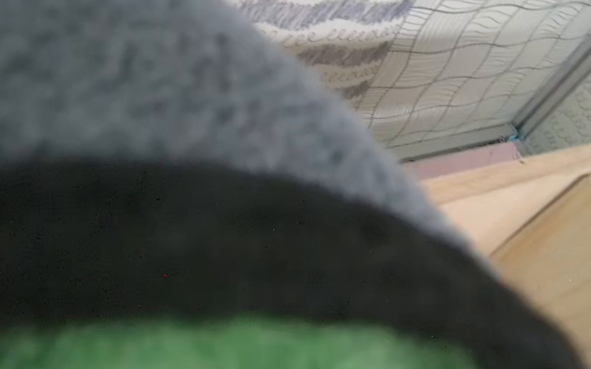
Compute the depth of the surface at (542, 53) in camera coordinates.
That's 62.7 cm.
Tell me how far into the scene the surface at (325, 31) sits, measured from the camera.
Estimated at 44.7 cm.
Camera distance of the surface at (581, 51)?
That's 66.4 cm.
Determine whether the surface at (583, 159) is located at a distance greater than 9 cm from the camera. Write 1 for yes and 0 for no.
1
